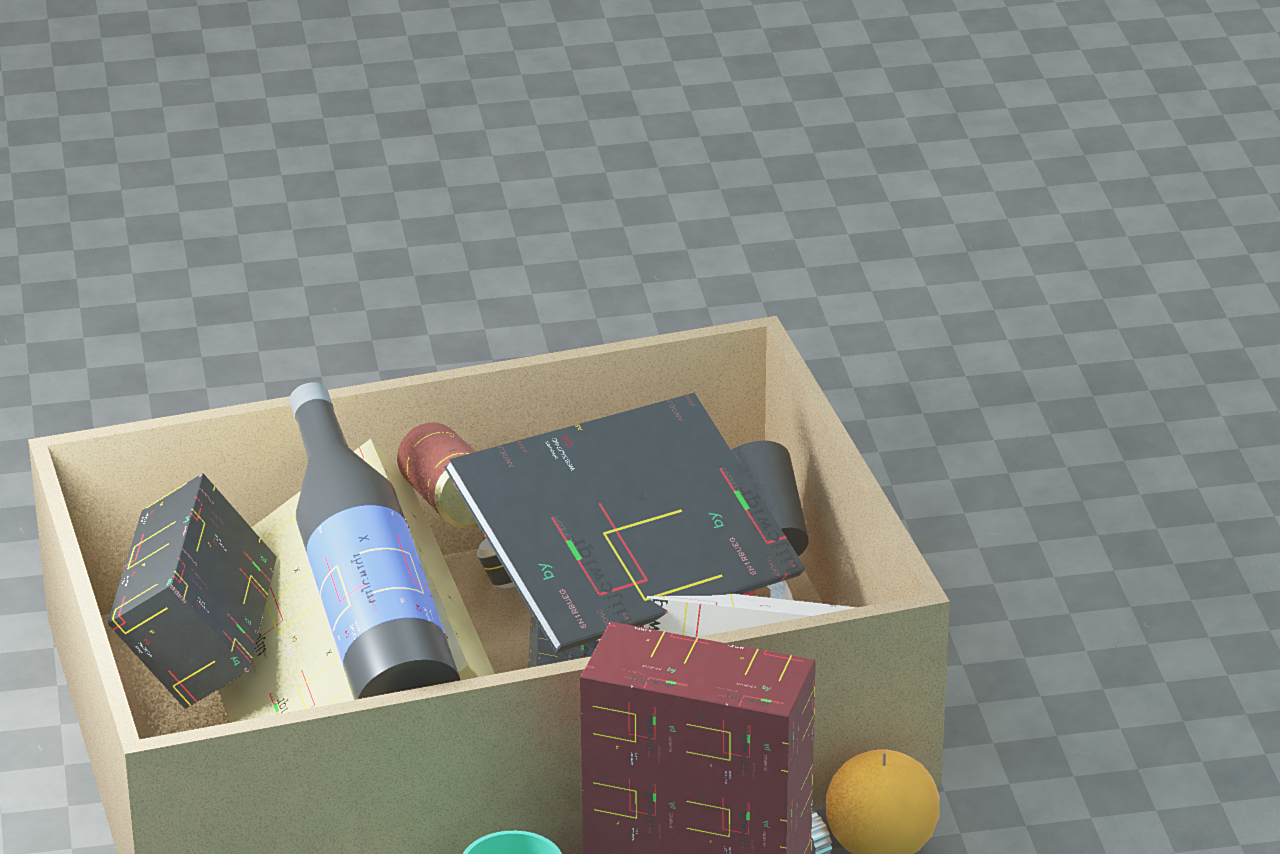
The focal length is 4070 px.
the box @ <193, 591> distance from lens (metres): 2.96
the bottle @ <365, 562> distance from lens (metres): 2.90
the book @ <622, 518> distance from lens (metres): 3.02
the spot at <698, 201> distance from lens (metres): 3.72
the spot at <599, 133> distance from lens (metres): 3.83
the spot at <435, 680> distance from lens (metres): 2.86
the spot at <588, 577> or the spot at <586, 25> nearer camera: spot at <588, 577>
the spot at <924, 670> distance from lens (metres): 2.95
